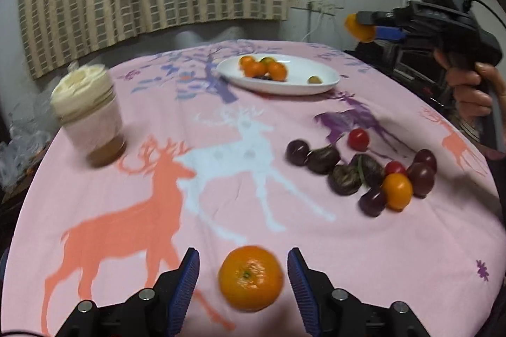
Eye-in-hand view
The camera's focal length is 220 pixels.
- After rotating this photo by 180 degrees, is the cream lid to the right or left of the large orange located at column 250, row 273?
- right
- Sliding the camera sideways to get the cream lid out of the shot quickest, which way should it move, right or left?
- right
